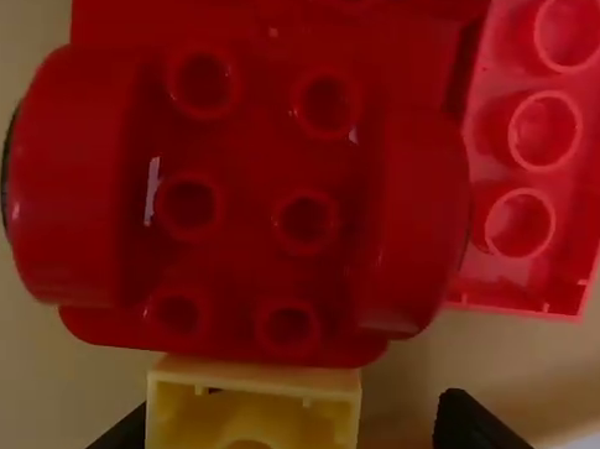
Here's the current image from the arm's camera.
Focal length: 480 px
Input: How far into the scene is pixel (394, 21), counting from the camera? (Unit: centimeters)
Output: Roughly 6.3 centimetres.
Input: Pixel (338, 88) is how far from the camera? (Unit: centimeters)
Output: Roughly 6.1 centimetres.
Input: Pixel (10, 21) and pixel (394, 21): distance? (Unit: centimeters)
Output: Roughly 6.0 centimetres.
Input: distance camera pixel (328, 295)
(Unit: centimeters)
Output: Roughly 6.7 centimetres.
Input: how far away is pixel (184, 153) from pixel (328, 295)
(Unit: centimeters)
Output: Roughly 2.7 centimetres.
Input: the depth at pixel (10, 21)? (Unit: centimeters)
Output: Roughly 7.8 centimetres.
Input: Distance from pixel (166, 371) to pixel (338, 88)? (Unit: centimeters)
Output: Roughly 4.6 centimetres.
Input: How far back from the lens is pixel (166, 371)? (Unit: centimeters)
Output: Roughly 6.9 centimetres.
